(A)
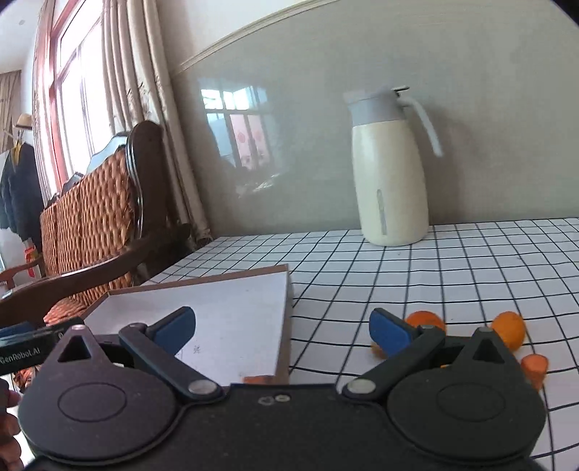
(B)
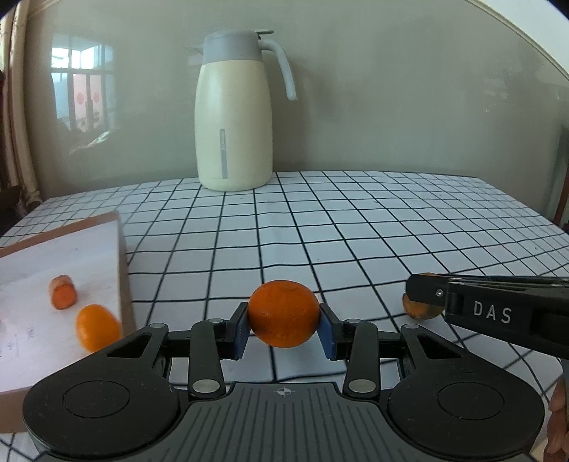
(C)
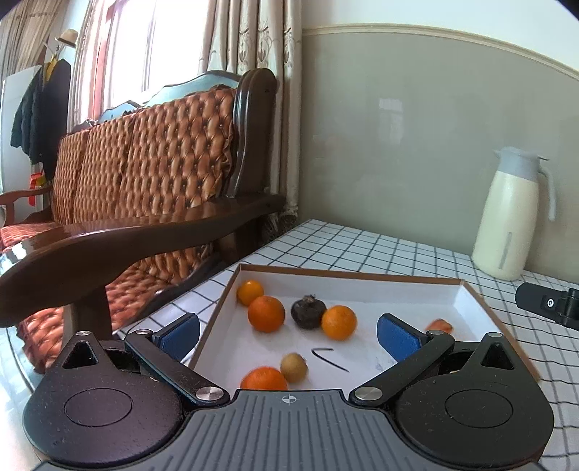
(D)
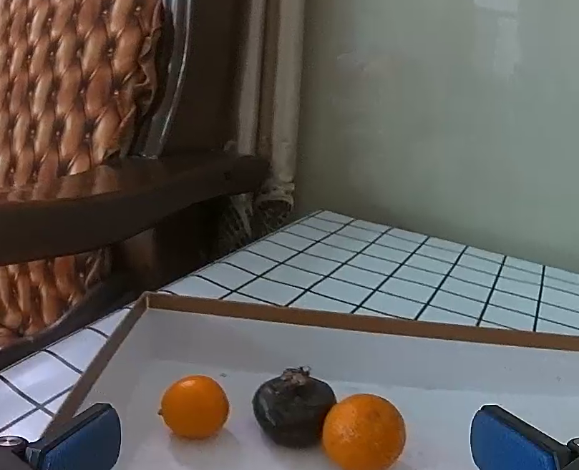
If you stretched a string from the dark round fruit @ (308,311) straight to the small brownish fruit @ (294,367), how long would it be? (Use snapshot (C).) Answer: 87 mm
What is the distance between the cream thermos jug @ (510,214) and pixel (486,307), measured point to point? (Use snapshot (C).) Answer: 259 mm
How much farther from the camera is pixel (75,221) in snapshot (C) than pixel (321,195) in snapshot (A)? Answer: 368 mm
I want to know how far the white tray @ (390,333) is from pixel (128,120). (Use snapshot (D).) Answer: 404 mm
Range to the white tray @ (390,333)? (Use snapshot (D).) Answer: 307 mm
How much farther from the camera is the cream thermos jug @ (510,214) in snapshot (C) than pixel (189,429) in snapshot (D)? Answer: 152 mm
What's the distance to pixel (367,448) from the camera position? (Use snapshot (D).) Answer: 227 mm
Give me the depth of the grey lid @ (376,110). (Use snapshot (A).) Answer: 388 mm
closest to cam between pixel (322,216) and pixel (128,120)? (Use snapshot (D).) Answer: Pixel (128,120)
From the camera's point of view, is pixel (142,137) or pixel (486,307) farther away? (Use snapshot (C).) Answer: Pixel (142,137)
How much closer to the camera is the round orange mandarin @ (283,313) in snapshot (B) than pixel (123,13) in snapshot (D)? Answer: 455 mm
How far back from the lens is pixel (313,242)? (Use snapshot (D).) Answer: 570 mm
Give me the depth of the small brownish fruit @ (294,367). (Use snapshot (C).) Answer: 227 mm
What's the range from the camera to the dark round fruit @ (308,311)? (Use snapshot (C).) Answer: 305 mm
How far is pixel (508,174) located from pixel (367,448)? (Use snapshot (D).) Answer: 467 mm
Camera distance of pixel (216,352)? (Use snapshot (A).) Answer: 286 mm
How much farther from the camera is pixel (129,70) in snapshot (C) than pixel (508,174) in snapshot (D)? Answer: 507 mm
